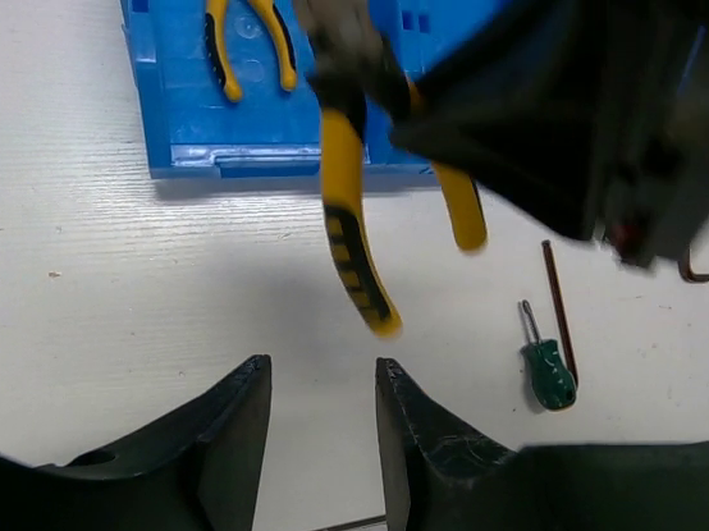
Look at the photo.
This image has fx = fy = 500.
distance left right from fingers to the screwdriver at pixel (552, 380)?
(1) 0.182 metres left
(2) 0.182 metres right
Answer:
(2)
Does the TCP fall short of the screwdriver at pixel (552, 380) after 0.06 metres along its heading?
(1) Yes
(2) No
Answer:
(1)
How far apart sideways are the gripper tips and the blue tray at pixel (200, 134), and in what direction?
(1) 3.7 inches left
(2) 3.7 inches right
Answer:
(1)
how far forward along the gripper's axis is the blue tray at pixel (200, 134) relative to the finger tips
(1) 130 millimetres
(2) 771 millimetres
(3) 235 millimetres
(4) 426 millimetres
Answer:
(3)
